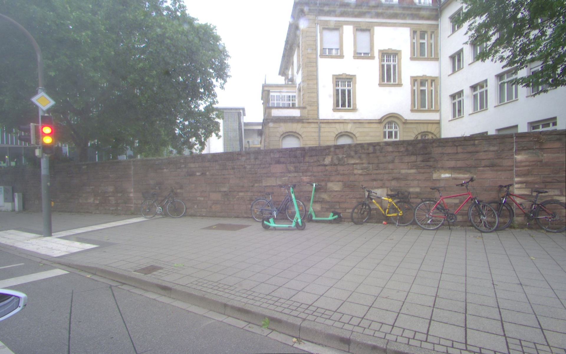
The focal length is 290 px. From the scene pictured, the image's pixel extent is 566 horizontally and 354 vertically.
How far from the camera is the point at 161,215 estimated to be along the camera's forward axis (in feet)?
37.7

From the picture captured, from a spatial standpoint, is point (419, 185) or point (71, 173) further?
point (71, 173)

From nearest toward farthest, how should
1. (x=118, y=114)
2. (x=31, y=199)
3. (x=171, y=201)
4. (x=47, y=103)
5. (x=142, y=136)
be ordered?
(x=47, y=103) → (x=171, y=201) → (x=31, y=199) → (x=118, y=114) → (x=142, y=136)

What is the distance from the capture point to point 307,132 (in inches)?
948

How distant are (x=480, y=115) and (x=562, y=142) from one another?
53.8 ft

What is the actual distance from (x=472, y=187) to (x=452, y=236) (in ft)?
5.67

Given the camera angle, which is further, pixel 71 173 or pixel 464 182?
pixel 71 173

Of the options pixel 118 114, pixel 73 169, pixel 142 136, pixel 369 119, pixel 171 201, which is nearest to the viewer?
pixel 171 201

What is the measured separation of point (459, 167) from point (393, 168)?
158cm

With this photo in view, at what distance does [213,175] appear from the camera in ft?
34.5

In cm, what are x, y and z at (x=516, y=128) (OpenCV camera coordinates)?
(1463, -325, 1815)

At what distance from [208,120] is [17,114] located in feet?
39.3

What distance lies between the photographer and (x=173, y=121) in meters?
19.2

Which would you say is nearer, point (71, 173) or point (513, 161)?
point (513, 161)

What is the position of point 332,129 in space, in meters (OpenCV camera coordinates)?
(4.09, -4.22, 24.29)

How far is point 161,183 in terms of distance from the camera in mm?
11525

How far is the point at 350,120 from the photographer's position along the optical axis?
24.3 metres

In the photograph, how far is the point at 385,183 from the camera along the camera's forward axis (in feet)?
26.8

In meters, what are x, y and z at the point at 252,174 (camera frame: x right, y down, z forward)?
(-1.05, -0.27, 9.86)

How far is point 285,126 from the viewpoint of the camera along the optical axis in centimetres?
2387

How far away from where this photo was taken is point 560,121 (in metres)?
15.3

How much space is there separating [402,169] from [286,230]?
11.7 ft

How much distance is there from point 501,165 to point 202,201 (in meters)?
9.19
